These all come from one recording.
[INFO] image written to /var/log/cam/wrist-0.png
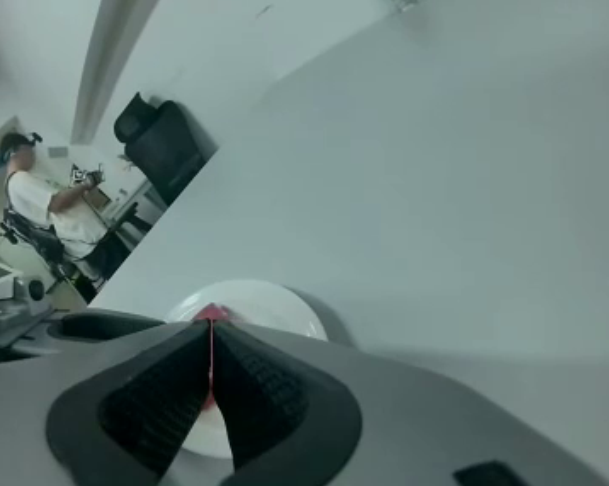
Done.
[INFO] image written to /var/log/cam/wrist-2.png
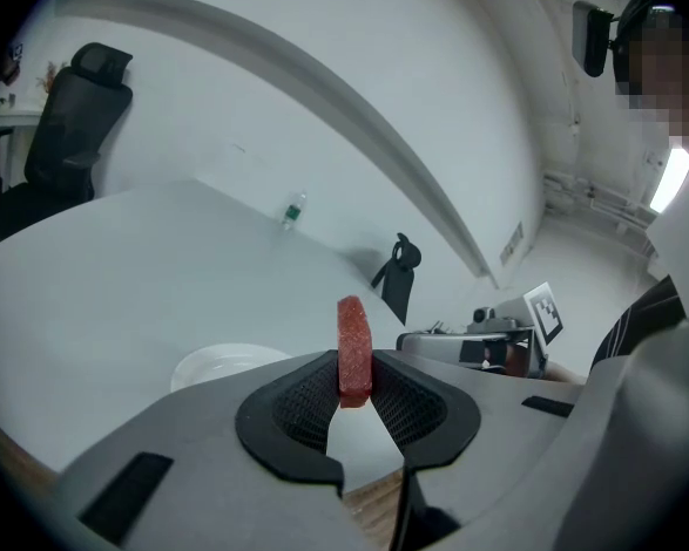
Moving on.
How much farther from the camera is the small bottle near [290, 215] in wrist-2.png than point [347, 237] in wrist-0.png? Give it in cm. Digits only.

64.9

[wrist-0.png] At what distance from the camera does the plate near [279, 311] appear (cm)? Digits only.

17.4

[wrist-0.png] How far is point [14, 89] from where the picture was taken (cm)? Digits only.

112.3

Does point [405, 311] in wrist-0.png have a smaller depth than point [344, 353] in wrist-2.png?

no

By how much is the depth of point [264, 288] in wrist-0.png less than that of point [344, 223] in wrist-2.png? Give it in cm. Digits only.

85.3

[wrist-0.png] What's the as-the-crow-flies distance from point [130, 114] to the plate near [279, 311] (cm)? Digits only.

151.2

